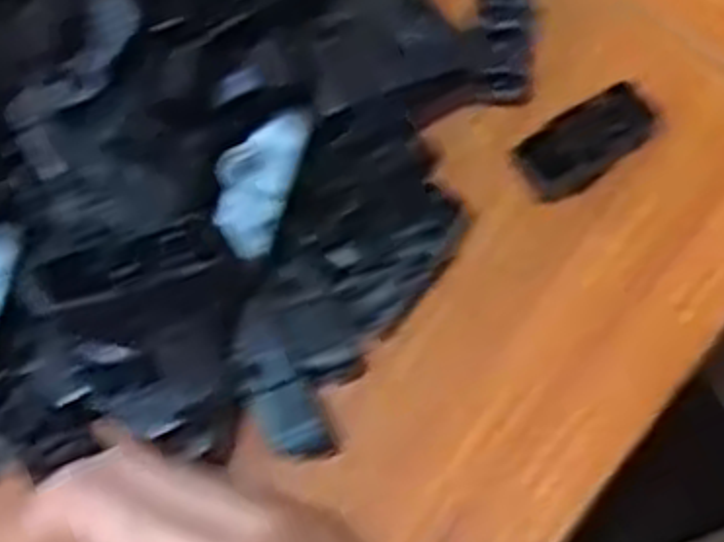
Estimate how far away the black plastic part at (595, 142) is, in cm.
39.0
